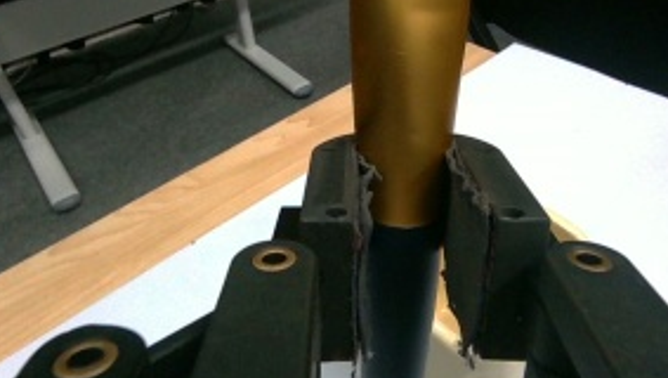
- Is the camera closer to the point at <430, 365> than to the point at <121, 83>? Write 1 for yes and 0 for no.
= 1
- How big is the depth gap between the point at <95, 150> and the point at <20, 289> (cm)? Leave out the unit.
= 116.4
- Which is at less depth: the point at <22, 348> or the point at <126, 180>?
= point at <22, 348>
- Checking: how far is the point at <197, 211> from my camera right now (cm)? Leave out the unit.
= 42.9
